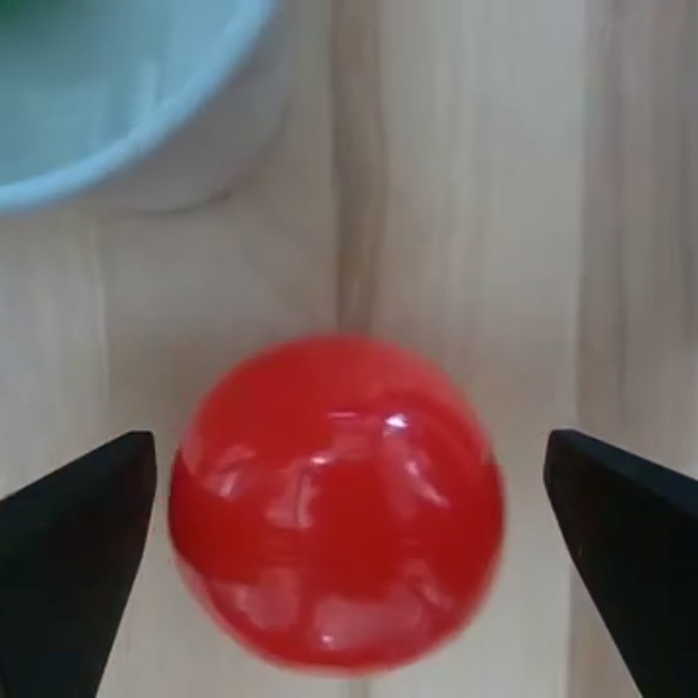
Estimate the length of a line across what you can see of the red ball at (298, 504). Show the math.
True size ≈ 5.2 cm
Opposite edges: (169, 504), (503, 504)
Size in the image = 503 - 169 = 334 px
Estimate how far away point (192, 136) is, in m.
0.119
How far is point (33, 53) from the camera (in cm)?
11.8
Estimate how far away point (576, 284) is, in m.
0.122
